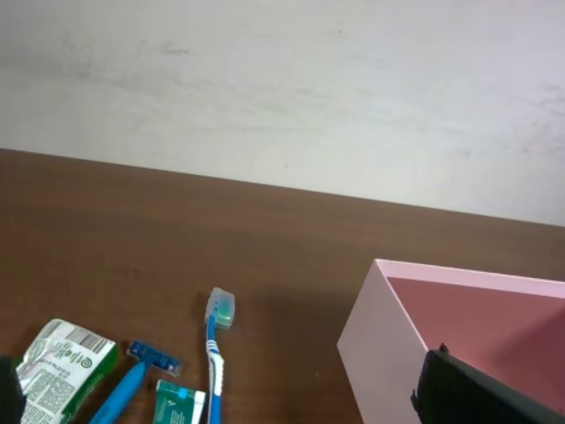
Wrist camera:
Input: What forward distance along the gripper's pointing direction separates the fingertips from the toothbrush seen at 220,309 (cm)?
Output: Still 21.7 centimetres.
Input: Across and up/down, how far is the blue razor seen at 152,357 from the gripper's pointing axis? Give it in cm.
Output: The gripper should go 5.1 centimetres to the left and 14.3 centimetres down.
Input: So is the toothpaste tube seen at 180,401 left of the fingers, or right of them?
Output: I'm going with left.
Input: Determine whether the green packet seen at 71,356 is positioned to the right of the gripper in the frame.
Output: Nope.
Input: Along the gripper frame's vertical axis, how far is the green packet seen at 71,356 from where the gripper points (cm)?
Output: It's 11.6 centimetres down in the gripper's frame.
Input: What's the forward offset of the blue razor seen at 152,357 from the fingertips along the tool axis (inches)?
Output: 6.2 inches.
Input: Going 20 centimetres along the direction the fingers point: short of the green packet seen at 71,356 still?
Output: Nope.
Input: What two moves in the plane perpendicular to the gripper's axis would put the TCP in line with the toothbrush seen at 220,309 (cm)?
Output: Aligning the claw with the toothbrush seen at 220,309 in the tool frame takes 0.3 centimetres to the left and 14.5 centimetres down.
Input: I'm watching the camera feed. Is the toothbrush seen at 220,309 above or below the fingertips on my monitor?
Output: In the shot, the toothbrush seen at 220,309 is above the fingertips.
